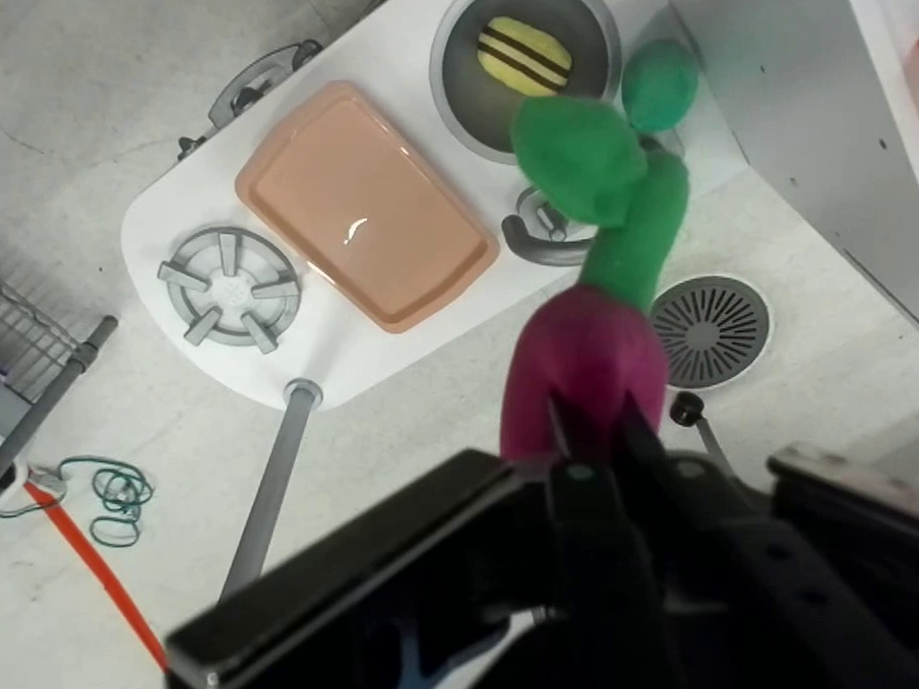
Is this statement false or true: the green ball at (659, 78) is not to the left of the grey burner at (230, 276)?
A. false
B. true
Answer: B
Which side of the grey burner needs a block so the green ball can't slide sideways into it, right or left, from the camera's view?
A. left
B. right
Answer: B
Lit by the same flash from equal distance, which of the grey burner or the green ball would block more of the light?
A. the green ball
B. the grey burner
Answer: B
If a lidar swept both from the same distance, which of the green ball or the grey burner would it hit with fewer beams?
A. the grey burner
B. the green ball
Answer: B
